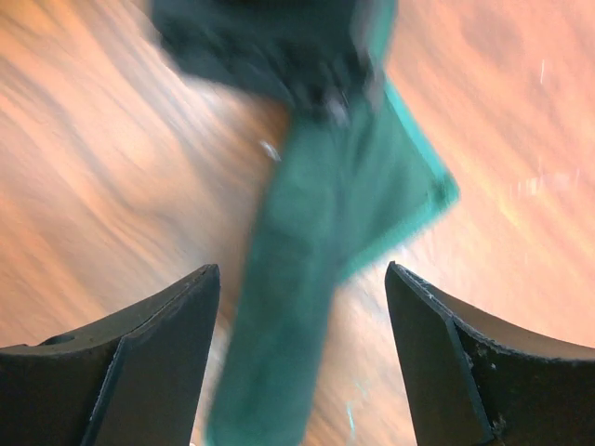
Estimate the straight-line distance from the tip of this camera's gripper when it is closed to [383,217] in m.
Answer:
0.079

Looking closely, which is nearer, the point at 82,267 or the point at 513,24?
the point at 82,267

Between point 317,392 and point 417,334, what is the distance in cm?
11.6

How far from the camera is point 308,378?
20.3cm

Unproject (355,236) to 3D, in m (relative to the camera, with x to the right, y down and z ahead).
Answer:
(0.029, 0.004, 0.208)

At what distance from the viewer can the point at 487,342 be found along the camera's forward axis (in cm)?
7.2

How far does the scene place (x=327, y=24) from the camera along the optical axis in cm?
9.7

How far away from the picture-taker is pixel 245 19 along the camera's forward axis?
0.336 feet

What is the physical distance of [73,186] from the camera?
0.198m

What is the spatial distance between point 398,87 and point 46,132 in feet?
0.652

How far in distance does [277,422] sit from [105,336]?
0.500 feet

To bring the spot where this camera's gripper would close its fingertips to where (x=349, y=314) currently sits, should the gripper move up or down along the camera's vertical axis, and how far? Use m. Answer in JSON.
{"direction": "down", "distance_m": 0.030}

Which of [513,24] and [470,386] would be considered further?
[513,24]

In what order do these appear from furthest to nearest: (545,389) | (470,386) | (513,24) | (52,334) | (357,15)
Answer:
1. (513,24)
2. (52,334)
3. (357,15)
4. (470,386)
5. (545,389)

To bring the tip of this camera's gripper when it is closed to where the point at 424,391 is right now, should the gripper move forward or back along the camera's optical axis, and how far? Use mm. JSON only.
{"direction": "back", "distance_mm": 46}

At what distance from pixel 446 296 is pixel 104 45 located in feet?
0.714

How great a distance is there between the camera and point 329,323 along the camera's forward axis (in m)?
0.206

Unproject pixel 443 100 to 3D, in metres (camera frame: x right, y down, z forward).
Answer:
(0.082, -0.075, 0.214)

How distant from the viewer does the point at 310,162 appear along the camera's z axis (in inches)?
8.06

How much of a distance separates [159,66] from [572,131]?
0.806 ft

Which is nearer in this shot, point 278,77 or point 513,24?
point 278,77

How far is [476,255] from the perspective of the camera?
8.36 inches

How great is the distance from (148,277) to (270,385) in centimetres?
8.9

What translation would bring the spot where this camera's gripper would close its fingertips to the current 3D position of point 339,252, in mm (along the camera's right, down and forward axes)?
(21, -5, 57)

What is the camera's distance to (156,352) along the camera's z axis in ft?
0.289

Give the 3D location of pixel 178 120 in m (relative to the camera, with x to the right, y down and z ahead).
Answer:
(-0.070, -0.061, 0.203)

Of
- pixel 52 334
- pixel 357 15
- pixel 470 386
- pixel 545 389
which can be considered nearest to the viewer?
pixel 545 389
